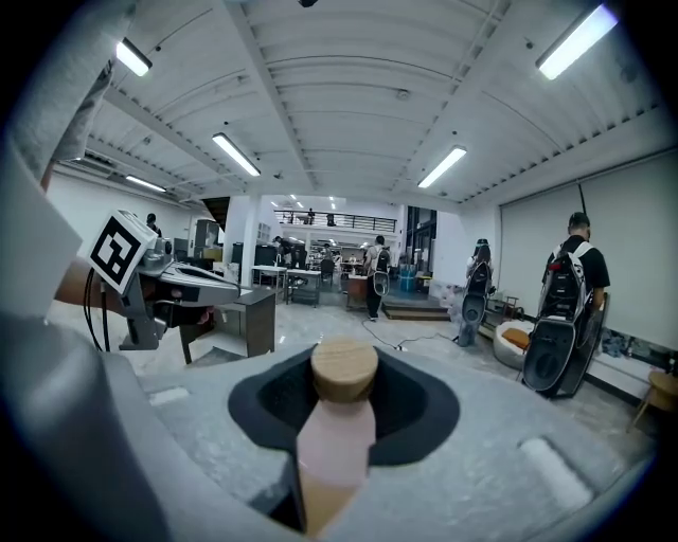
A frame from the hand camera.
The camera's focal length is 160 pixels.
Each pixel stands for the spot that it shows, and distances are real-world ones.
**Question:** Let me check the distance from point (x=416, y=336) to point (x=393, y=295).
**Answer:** 2.07 m

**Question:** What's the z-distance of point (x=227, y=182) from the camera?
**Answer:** 3.44 m

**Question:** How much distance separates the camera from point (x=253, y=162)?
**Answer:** 2.65 m

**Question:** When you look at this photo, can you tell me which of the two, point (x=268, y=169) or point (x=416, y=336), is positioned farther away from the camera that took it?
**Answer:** Point (x=268, y=169)

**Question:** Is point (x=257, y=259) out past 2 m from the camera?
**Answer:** Yep

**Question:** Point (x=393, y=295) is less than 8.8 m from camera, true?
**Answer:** Yep

